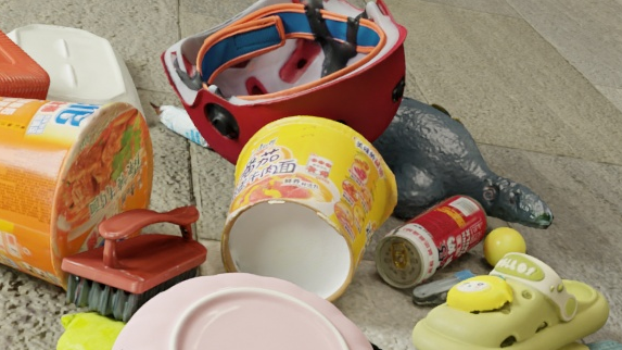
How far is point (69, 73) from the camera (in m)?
1.08
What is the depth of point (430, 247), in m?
0.89
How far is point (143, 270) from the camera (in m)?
0.71
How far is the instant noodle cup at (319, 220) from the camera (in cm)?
81.7
